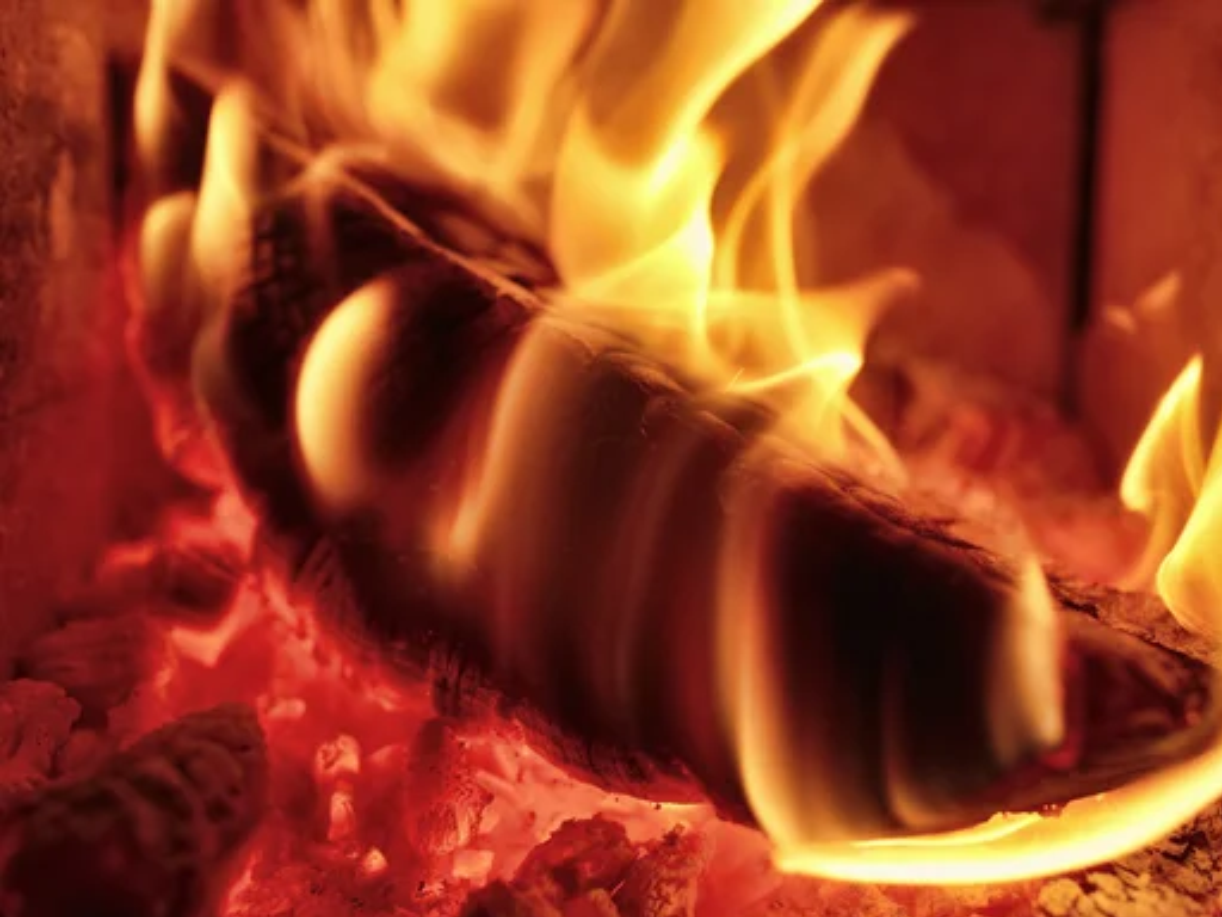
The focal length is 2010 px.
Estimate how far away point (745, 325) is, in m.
0.603
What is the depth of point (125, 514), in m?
0.589
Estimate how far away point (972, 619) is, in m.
0.411
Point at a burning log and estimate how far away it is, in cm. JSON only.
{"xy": [647, 557], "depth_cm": 44.4}
